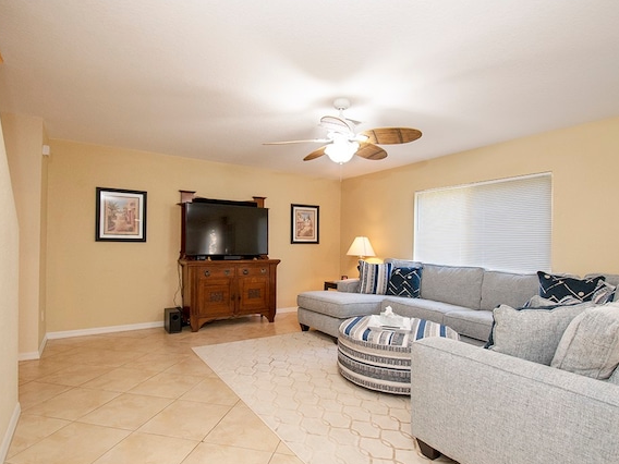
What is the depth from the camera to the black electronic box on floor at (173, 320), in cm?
456.8
